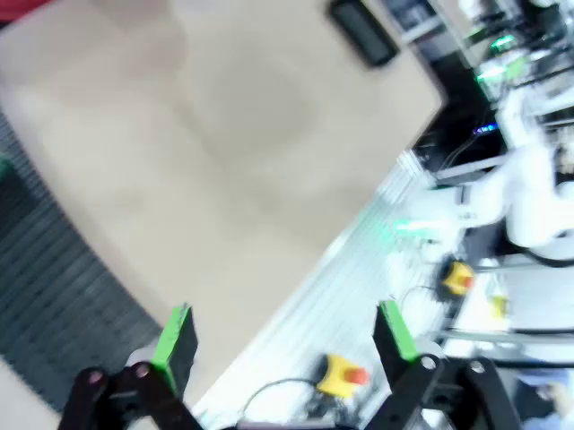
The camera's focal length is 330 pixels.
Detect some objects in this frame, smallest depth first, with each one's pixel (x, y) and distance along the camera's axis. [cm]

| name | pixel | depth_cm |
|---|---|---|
| dark green object | [404, 342] | 10.4 |
| dark green object | [174, 354] | 10.6 |
| dark gray ribbed mat | [63, 313] | 28.6 |
| red object | [358, 375] | 59.2 |
| yellow emergency stop button | [342, 377] | 60.3 |
| black rectangular device | [361, 29] | 63.9 |
| yellow emergency stop button | [460, 278] | 87.6 |

